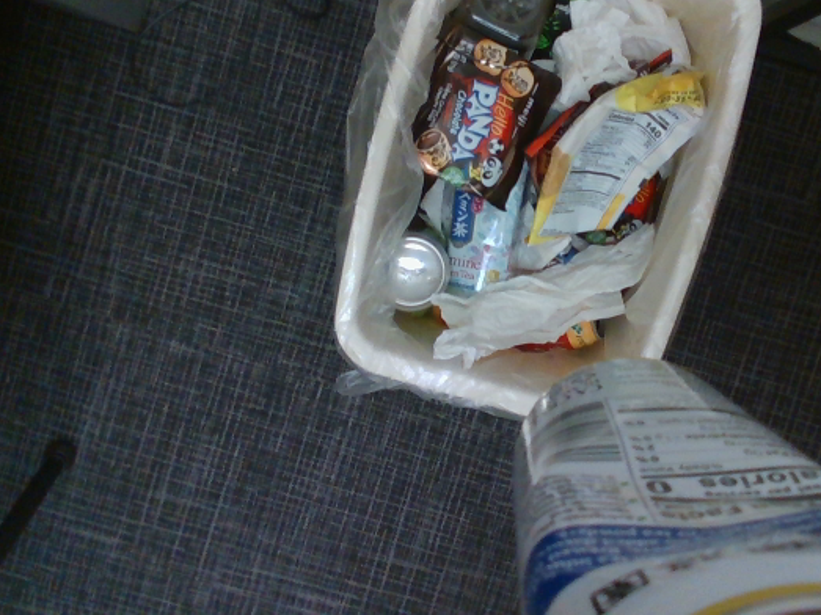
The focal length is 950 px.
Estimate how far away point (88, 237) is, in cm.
100.4
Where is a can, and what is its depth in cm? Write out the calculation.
Pixel: (418, 269)
Opposite edges: (419, 232), (419, 311)
Size in the image = 311 - 232 = 79 px
True size ≈ 5.5 cm
Depth = focal length · true size / size in the image = 950 · 5.5 / 79 = 66.1 cm
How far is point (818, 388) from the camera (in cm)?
102.0
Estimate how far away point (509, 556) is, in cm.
103.2
